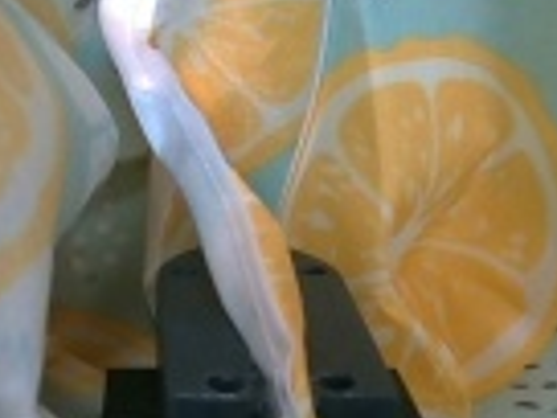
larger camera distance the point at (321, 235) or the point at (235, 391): The point at (321, 235)
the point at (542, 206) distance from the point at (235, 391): 0.053 m
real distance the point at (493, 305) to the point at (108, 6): 0.060 m
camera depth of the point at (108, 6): 0.103 m
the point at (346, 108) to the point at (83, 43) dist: 0.033 m
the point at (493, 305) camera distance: 0.116 m
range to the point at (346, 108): 0.111 m
